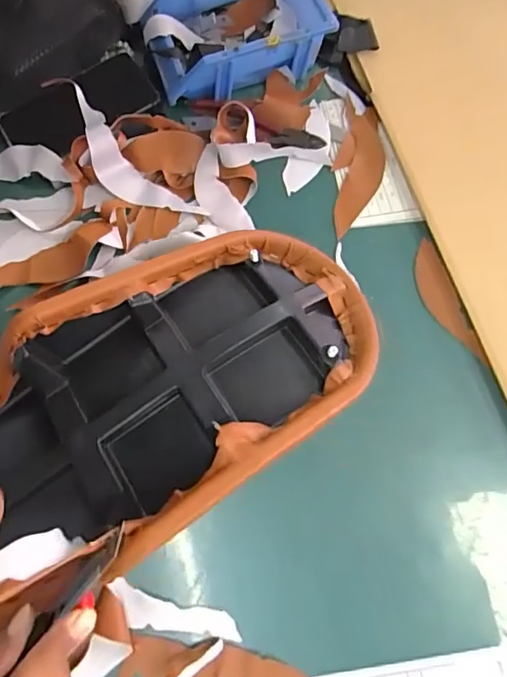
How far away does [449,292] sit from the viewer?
543mm

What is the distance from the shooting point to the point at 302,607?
48.8 cm

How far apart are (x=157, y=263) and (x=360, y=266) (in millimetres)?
215

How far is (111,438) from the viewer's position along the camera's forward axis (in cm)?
42.0

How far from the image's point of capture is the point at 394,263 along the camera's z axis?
54.2 cm

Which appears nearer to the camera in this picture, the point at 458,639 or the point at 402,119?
the point at 458,639

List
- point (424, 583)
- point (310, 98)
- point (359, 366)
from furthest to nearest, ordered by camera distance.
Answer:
1. point (310, 98)
2. point (424, 583)
3. point (359, 366)

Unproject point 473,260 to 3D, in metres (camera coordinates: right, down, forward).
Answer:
(0.213, -0.089, 0.560)

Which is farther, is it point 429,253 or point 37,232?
point 429,253

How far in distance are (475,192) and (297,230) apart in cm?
18.7

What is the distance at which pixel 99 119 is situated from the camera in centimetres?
50.0

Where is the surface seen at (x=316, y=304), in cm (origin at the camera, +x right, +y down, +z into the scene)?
(5.2, -3.8, 48.0)

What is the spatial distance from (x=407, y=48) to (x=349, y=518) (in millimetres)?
476

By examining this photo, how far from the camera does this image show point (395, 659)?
1.603 feet

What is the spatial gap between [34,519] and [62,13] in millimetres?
474

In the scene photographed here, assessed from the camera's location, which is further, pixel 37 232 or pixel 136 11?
pixel 136 11

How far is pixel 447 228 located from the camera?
0.56 metres

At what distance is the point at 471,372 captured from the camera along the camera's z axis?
0.53 metres

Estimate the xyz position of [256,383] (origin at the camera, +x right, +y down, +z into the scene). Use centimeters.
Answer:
(-0.1, 2.8, 45.3)

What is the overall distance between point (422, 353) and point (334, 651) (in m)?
0.25

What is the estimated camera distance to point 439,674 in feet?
1.61

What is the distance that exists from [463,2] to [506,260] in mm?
296

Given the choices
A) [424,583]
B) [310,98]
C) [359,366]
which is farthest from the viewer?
[310,98]
